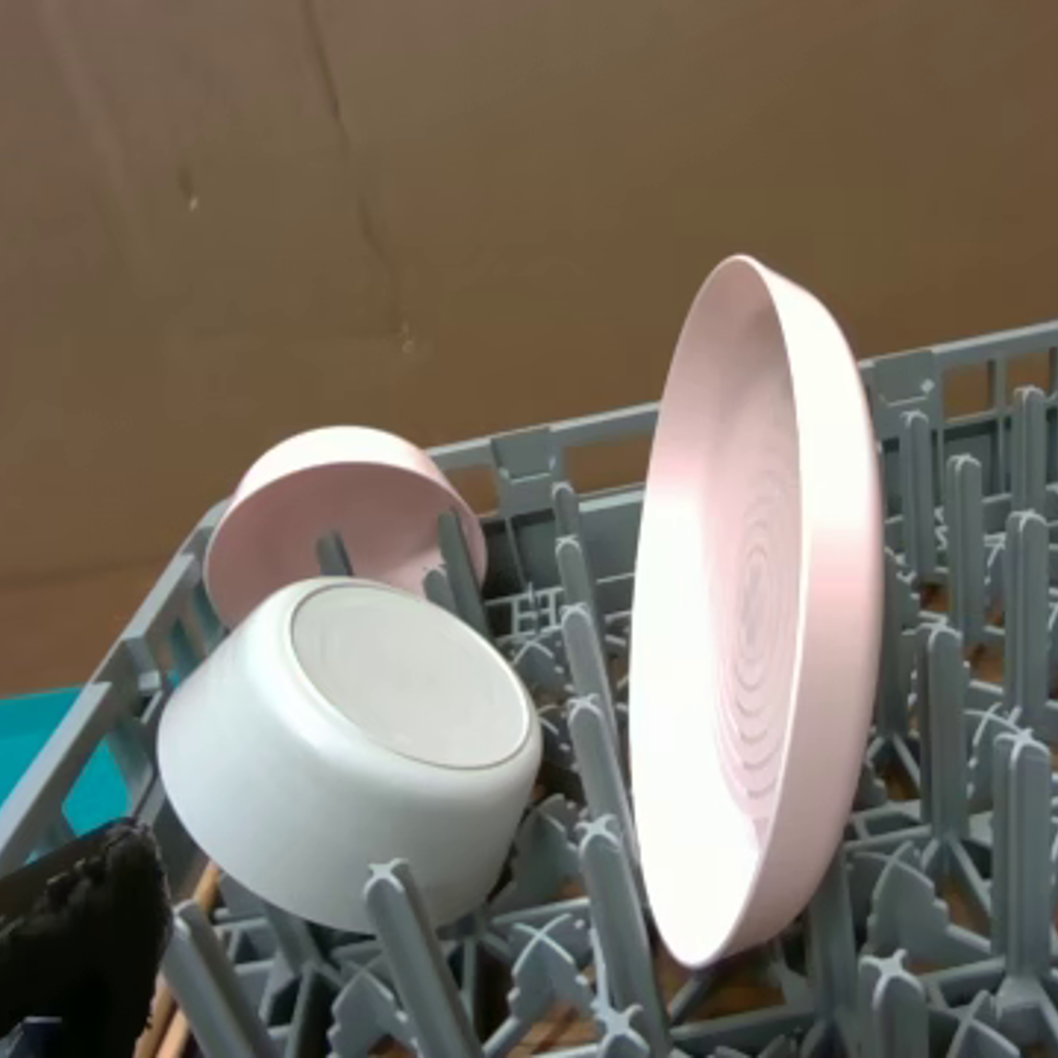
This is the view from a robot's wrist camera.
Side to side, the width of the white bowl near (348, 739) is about 10.6 cm.
